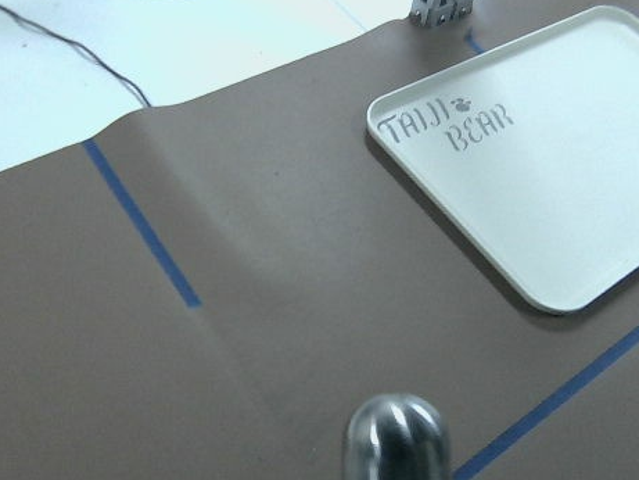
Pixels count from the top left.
Please estimate how far the surface at 233,369 lies from the surface at 467,464.
=> I get 6.7 inches.
What's the depth of the surface at 573,219 in this frame?
=> Maybe 21.9 inches.
Depth-wise, the surface at 467,464 or the surface at 570,29: which comes first?
=> Looks like the surface at 467,464.
the depth at the surface at 567,405?
=> Roughly 17.8 inches from the viewpoint.
What's the camera depth reading for the surface at 58,229?
=> Approximately 20.0 inches.
I'd like the distance from the camera to the surface at 194,344.
=> That's 18.1 inches.
